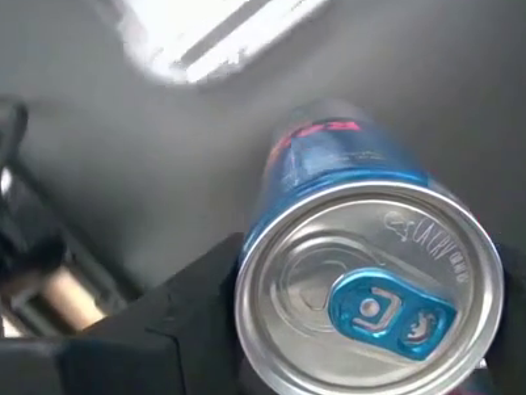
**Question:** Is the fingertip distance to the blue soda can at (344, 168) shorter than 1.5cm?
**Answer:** no

